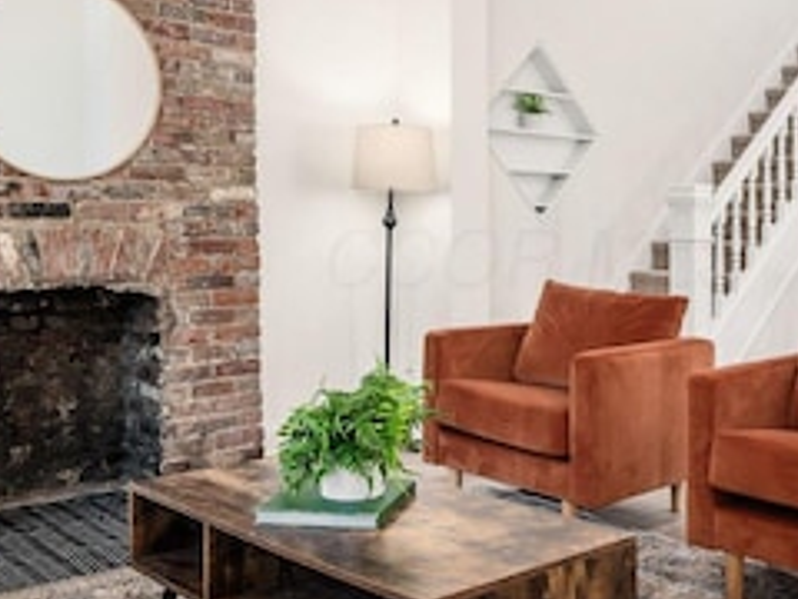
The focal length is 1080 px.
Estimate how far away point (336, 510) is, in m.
2.316
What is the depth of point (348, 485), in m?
2.350
